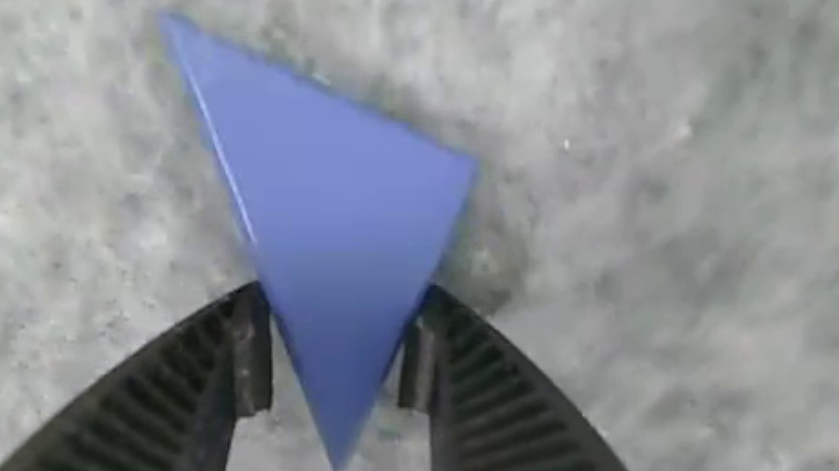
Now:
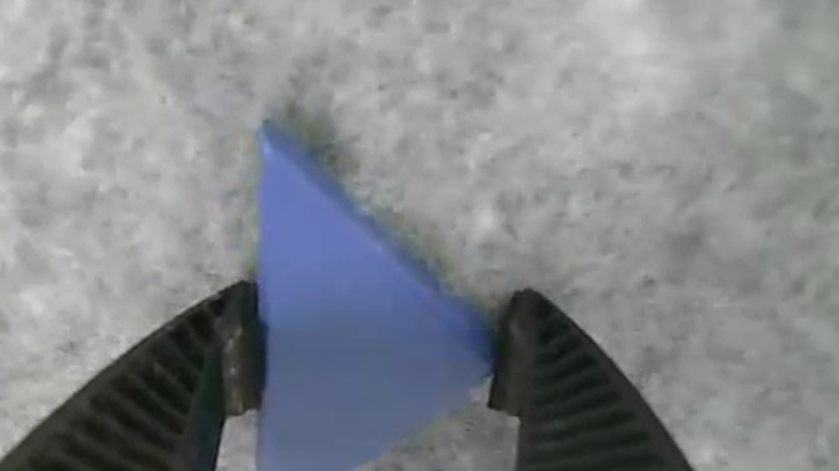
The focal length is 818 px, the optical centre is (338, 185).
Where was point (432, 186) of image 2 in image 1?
out of view
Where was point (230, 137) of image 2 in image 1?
out of view
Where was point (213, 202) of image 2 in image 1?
[130, 58]
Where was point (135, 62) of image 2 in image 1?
out of view
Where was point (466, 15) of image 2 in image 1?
out of view
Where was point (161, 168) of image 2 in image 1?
[68, 40]
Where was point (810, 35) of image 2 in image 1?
out of view
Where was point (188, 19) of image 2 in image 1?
out of view
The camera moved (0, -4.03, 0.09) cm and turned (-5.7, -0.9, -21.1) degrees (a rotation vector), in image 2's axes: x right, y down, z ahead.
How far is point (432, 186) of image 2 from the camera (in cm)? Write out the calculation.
In image 1: out of view, so can't triangulate
Estimated depth ≈ 11.0 cm
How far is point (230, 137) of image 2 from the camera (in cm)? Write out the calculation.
In image 1: out of view, so can't triangulate
Estimated depth ≈ 10.7 cm
